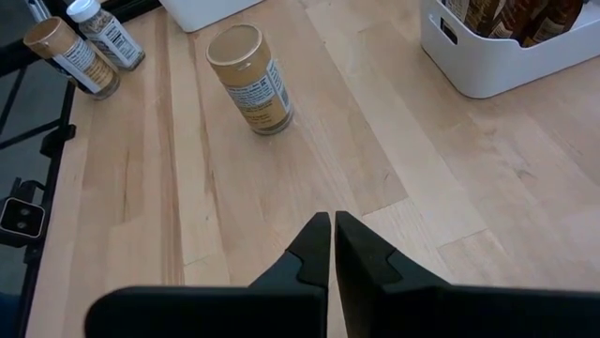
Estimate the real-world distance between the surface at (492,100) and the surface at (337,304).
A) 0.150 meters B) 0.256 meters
B) 0.256 meters

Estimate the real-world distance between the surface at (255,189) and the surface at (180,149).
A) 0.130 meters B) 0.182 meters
A) 0.130 meters

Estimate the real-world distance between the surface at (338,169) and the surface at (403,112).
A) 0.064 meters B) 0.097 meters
B) 0.097 meters

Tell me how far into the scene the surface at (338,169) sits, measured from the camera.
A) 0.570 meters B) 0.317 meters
B) 0.317 meters

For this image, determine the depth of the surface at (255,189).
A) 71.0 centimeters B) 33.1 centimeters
B) 33.1 centimeters

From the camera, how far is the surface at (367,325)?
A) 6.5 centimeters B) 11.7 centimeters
A) 6.5 centimeters

